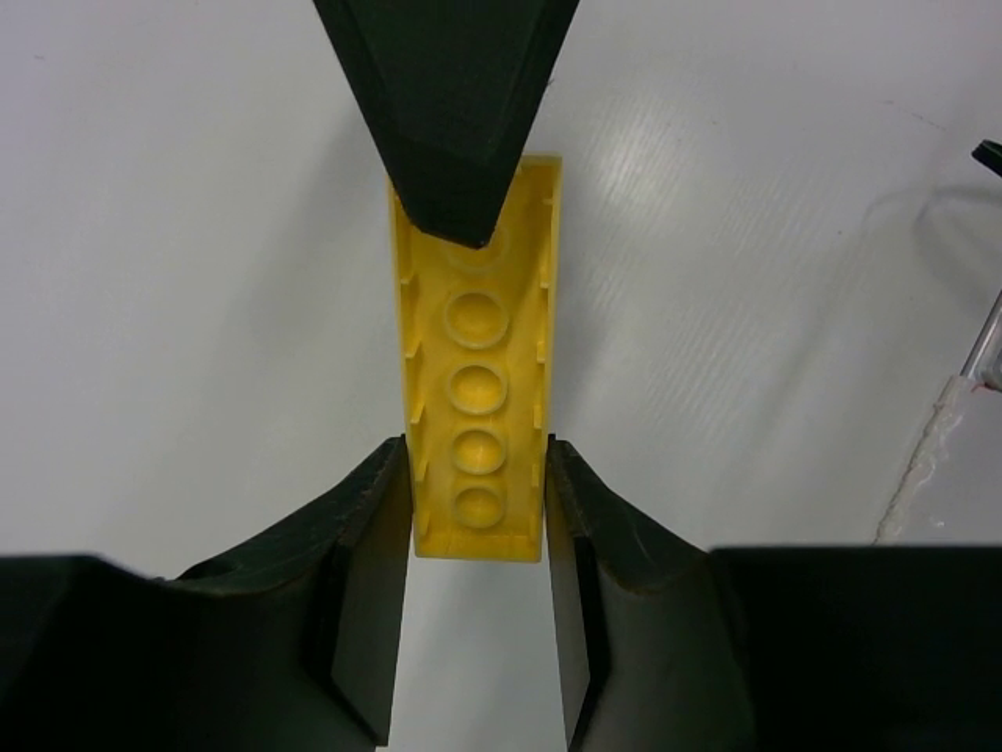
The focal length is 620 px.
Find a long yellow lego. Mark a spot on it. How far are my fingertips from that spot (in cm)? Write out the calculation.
Where the fingertips would meet: pixel (479, 453), depth ≈ 14.9 cm
Long yellow lego: pixel (475, 309), depth ≈ 12.6 cm
Forward = object depth - fingertip depth = 12.6 - 14.9 = -2.3 cm
Right of the fingertips ≈ 0.0 cm
Down from the fingertips ≈ -3.2 cm
Total distance = √(forward² + right² + down²) = √((-2.3)² + 0.0² + (-3.2)²) = 3.9 cm
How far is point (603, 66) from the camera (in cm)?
33.6
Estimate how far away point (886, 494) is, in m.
0.311
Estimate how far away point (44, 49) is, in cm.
36.7
